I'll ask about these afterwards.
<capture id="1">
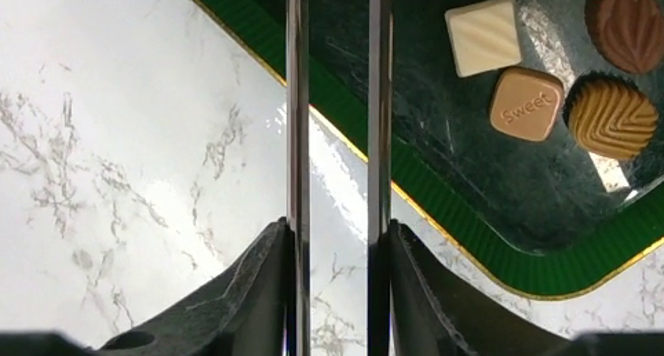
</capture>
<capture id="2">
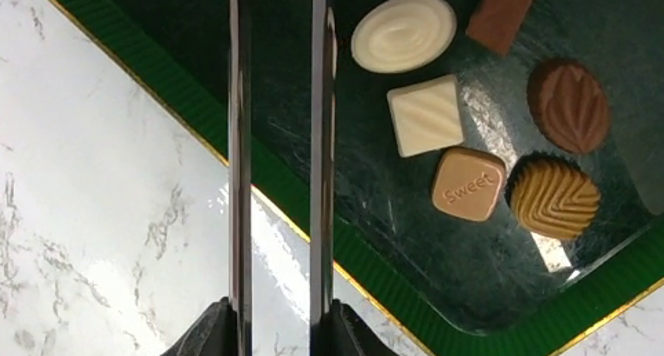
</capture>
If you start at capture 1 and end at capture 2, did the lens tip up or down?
up

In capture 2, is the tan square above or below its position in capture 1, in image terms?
below

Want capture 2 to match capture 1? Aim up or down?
down

